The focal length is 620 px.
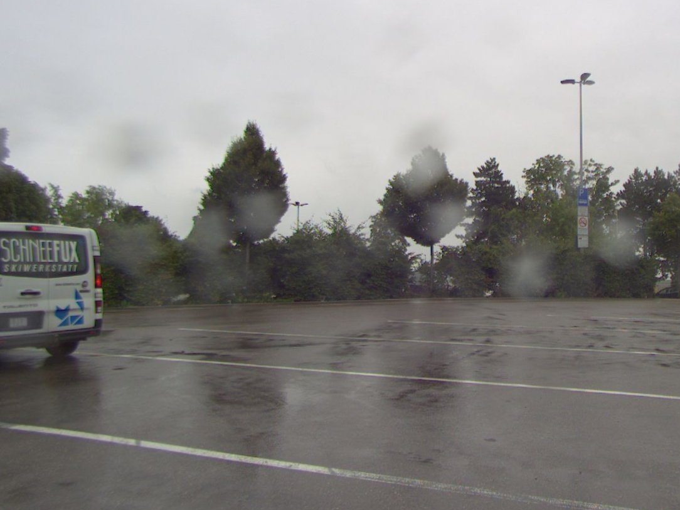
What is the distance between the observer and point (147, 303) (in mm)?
22480

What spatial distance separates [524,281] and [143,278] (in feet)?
51.9

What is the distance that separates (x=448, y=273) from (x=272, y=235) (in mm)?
7493

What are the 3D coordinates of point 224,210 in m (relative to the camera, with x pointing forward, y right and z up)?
(23.28, -4.08, 1.56)

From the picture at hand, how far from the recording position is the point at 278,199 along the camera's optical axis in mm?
24689

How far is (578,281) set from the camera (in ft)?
92.2

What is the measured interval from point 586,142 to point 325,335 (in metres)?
15.6

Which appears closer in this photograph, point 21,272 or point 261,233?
point 21,272

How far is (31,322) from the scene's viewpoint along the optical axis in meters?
8.95

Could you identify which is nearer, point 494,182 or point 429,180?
point 429,180

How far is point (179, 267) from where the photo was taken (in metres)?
23.4

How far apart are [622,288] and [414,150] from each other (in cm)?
1240

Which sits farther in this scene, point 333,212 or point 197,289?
point 333,212

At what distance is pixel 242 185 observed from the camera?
23268 mm

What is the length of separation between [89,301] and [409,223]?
1757 centimetres

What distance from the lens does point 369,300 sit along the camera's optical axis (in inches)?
987

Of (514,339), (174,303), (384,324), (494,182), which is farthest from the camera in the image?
(494,182)

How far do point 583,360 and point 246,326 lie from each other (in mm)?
20982

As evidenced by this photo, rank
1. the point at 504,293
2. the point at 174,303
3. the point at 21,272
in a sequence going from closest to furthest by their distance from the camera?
the point at 21,272
the point at 174,303
the point at 504,293

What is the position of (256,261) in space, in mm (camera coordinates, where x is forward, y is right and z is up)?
(23828, -3036, -224)

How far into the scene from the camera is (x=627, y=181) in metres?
53.1

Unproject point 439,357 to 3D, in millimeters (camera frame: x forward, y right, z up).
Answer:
(25945, 4240, -4217)

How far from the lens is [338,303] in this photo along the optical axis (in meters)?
24.8
